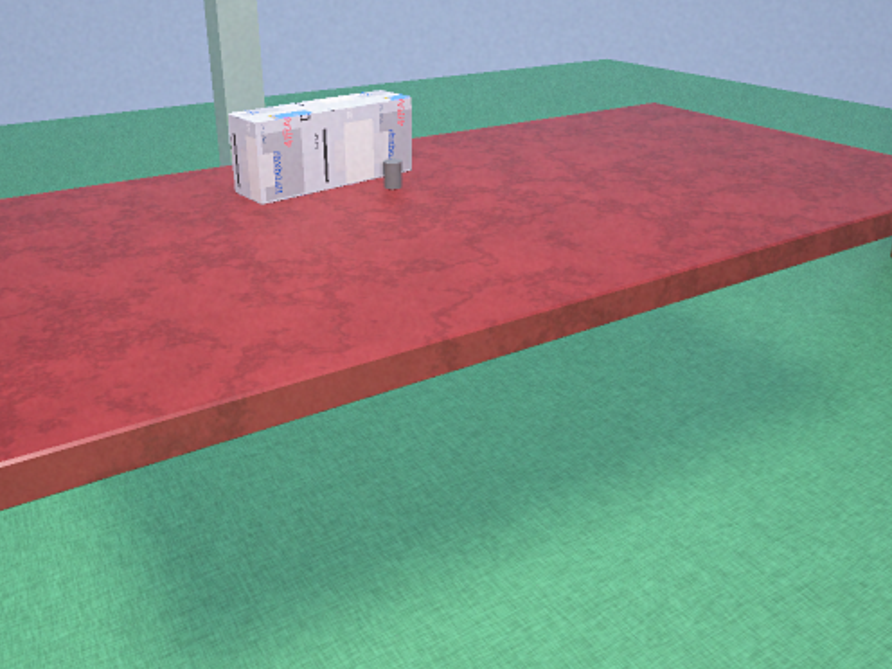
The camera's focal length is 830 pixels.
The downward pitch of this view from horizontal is 27 deg.
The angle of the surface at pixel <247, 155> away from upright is 0 deg.
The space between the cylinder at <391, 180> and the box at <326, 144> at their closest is 1 inch.
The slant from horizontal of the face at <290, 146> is 90 deg.
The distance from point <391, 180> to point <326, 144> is 3 inches.
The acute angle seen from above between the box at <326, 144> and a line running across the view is 41 deg.
